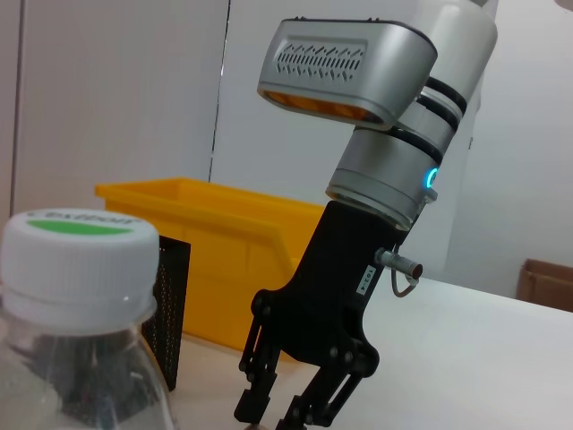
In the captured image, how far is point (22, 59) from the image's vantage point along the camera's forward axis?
53.2cm

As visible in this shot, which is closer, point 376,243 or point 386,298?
point 376,243

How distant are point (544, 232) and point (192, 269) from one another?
232.4cm

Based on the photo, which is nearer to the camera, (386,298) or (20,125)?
(20,125)

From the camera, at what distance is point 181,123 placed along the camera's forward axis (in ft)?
2.64

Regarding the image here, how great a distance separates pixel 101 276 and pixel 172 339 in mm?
291

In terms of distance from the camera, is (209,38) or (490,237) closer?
(209,38)

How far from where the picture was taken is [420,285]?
772 mm

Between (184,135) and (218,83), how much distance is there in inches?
4.69

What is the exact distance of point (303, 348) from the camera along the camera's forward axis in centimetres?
32.2

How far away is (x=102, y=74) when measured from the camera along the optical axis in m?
0.64

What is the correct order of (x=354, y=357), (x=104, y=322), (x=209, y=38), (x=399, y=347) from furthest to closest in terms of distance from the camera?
1. (x=209, y=38)
2. (x=399, y=347)
3. (x=354, y=357)
4. (x=104, y=322)

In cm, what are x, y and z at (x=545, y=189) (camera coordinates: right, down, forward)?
(115.9, -12.4, 240.7)

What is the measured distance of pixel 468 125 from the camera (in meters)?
0.80

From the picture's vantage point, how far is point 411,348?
1.786 ft

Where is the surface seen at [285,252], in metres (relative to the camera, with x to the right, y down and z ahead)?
(0.004, 0.028, 0.439)

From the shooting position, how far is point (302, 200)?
0.89 m

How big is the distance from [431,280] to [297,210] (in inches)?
13.11

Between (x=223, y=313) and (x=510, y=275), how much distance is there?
7.580 ft

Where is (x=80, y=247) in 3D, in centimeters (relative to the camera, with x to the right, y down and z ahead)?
(-3.8, 0.6, 10.5)

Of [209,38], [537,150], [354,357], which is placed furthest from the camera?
[537,150]

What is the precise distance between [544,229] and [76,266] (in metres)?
2.63

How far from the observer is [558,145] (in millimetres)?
2358
